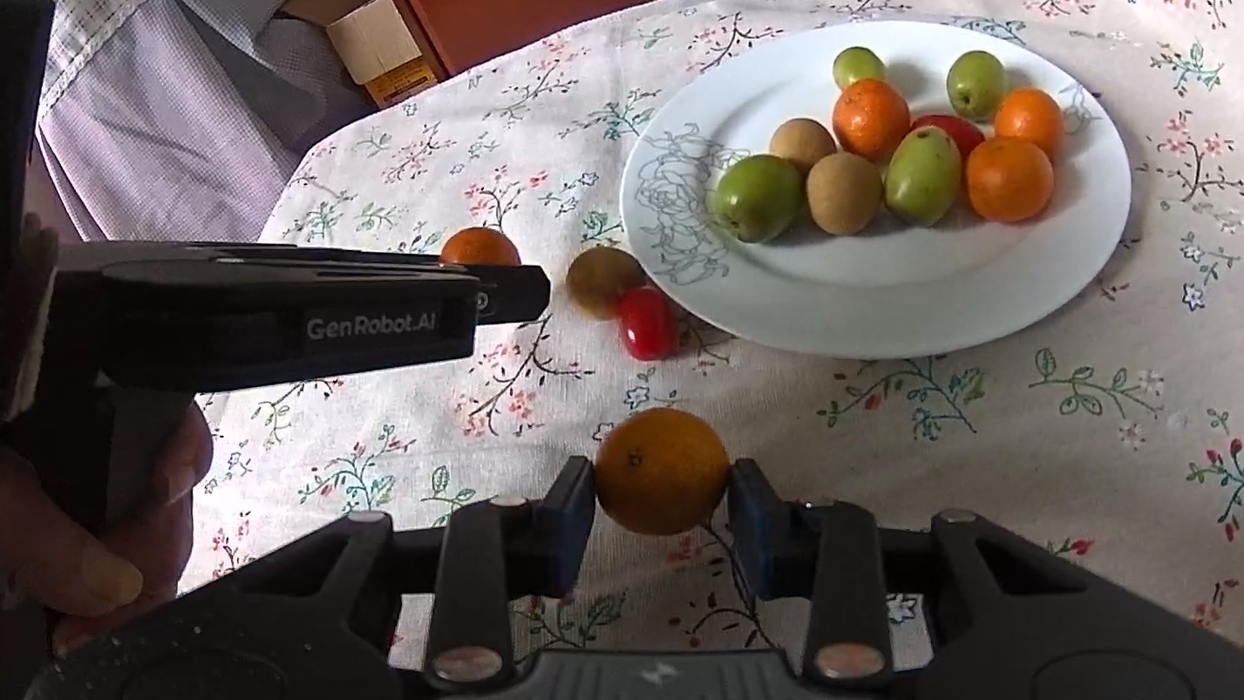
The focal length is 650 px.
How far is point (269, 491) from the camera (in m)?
0.24
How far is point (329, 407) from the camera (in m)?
0.26
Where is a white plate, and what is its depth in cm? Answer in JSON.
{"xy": [891, 290], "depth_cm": 20.3}
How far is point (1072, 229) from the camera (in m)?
0.19
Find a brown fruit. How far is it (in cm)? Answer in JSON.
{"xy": [842, 184], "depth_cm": 21.4}
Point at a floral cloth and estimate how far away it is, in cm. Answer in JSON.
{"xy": [1172, 432], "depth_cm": 14.4}
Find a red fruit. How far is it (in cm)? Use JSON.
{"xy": [644, 310], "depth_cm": 21.9}
